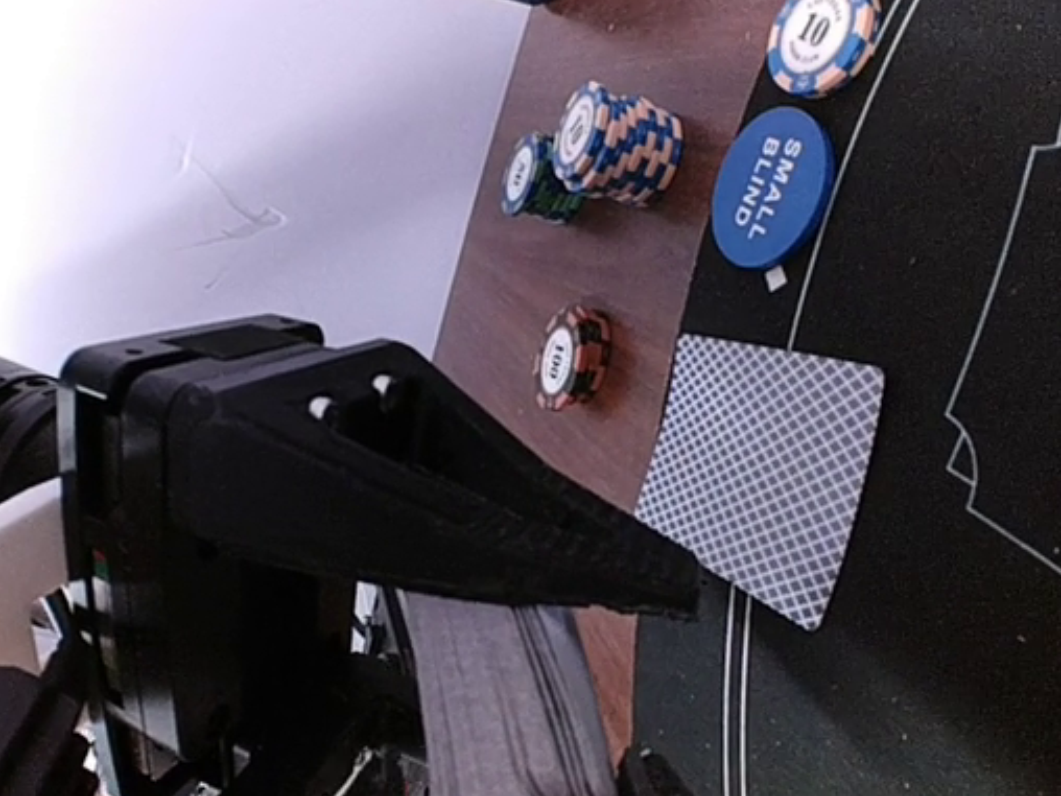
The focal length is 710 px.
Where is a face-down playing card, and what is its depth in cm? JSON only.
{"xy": [759, 464], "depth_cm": 17.7}
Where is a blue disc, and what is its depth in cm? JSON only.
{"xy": [777, 172], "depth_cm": 17.9}
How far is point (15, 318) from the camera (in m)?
0.482
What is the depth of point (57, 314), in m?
0.491
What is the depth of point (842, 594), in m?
0.144
